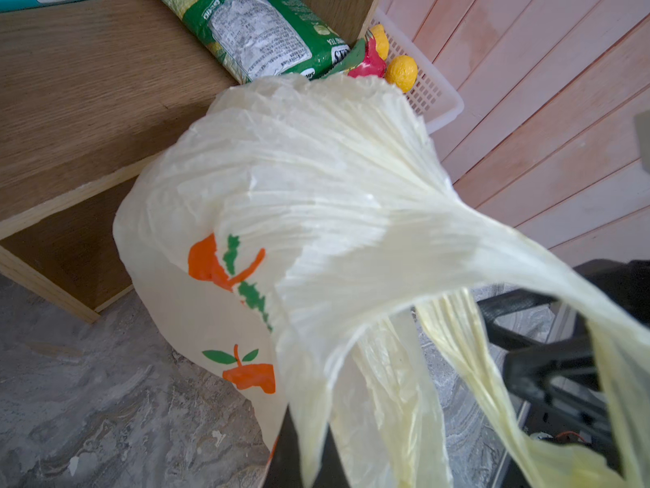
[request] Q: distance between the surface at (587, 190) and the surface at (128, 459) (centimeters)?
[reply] Just about 70.5cm.
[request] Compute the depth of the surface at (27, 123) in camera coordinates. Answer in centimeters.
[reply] I'd estimate 14.9cm.
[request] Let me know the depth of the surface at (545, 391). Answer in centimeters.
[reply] 10.9cm or so.
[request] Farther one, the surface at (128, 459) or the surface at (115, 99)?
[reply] That's the surface at (128, 459).
